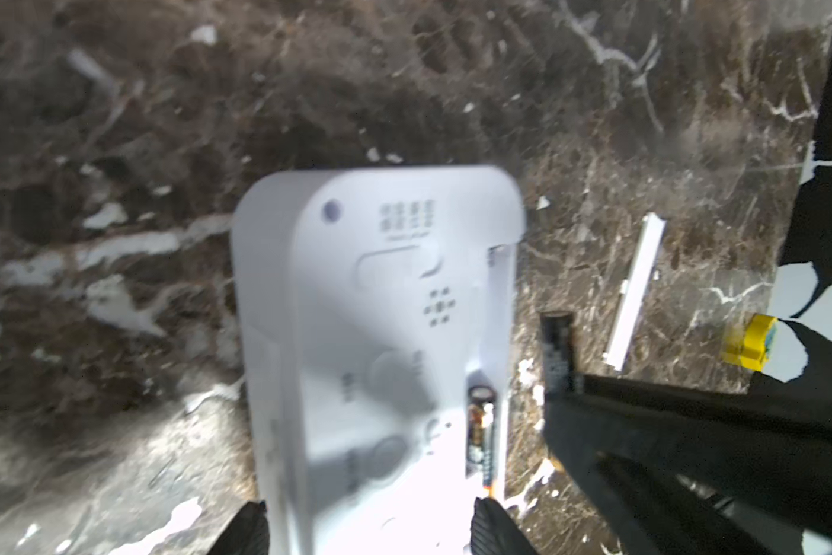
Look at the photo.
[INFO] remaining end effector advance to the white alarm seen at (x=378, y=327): 0.020 m
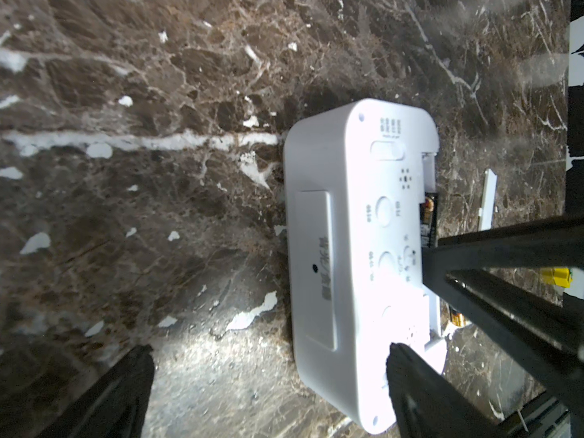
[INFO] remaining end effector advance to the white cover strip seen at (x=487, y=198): 0.198 m
